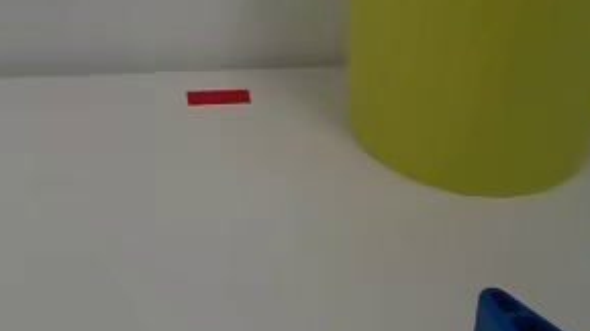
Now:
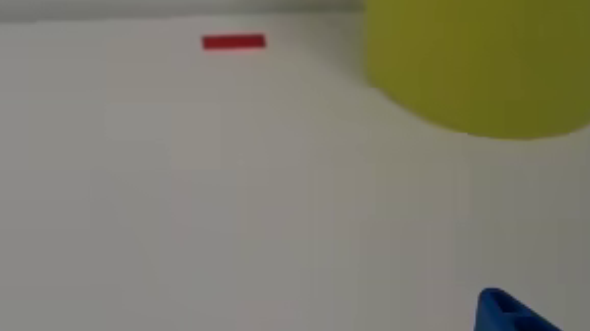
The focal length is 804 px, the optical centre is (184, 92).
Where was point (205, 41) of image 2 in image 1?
[189, 97]
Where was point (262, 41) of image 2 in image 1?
[246, 97]
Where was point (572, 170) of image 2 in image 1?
[551, 228]
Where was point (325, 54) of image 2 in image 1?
[309, 110]
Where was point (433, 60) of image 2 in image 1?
[413, 119]
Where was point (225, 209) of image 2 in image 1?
[209, 269]
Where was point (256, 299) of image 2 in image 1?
out of view
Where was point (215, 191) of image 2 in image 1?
[199, 250]
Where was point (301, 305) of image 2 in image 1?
out of view
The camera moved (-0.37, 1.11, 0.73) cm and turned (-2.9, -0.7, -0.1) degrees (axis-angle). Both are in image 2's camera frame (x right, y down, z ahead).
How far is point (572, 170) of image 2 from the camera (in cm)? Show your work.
In image 1: (551, 228)
Lens distortion: small
With the camera's turn undone = (551, 228) rotated by (2.9, 0.7, 0.1) degrees = (560, 188)
Disparity in y = 188 - 170 = 18 px
Pixels from centre = 188 - 92 = 96 px
Depth = (focal length × move down - pixels from centre × move ahead) / disparity = (804 × 1.11 - 96 × 0.73) / 18 = (892.44 - 70.08) / 18 = 822.36 / 18 = 45.7 cm
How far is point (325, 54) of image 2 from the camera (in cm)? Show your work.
In image 1: (309, 110)
Lens distortion: small
With the camera's turn undone = (309, 110) rotated by (2.9, 0.7, 0.1) degrees = (319, 70)
Disparity in y = 70 - 54 = 16 px
Pixels from centre = 70 - 92 = -22 px
Depth = (focal length × move down - pixels from centre × move ahead) / disparity = (804 × 1.11 - (-22) × 0.73) / 16 = (892.44 - (-16.06)) / 16 = 908.5 / 16 = 56.8 cm
